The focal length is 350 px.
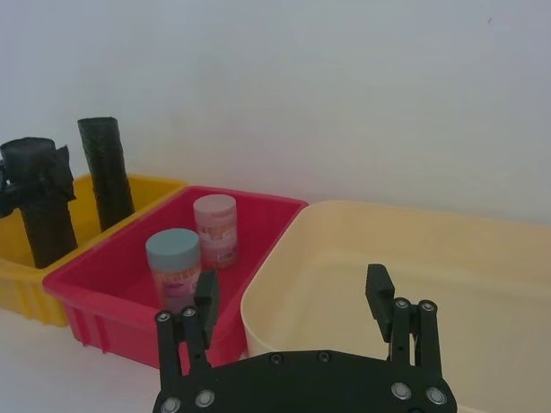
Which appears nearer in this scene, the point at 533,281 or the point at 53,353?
the point at 53,353

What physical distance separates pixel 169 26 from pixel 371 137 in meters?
0.307

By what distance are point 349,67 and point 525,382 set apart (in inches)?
14.05

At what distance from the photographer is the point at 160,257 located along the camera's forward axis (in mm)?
315

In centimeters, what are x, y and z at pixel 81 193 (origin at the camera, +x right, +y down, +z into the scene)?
(-28.4, -1.8, 51.7)

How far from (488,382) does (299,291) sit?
19.0 centimetres

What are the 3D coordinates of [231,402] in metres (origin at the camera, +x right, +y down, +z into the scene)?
(-0.013, 0.056, 0.101)

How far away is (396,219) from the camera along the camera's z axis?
0.418 metres

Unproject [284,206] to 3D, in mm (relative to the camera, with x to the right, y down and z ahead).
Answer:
(12, 0, 441)

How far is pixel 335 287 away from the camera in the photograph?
0.402m

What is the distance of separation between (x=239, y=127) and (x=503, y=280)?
0.380 m

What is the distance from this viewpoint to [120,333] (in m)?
0.296

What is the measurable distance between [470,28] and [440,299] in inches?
11.26

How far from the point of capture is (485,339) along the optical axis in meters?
0.329

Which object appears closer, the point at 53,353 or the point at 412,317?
the point at 412,317

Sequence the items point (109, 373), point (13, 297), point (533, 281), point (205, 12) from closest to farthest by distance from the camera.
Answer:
point (109, 373)
point (13, 297)
point (533, 281)
point (205, 12)

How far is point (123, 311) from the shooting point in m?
0.269

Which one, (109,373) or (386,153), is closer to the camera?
(109,373)

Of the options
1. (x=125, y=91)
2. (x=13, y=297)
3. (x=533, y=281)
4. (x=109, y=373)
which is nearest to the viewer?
(x=109, y=373)

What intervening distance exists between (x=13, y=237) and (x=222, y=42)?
14.12 inches

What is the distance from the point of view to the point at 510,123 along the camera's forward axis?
0.380 meters

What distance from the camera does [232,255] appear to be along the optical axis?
0.426 m

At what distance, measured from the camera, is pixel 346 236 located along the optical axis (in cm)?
44.3
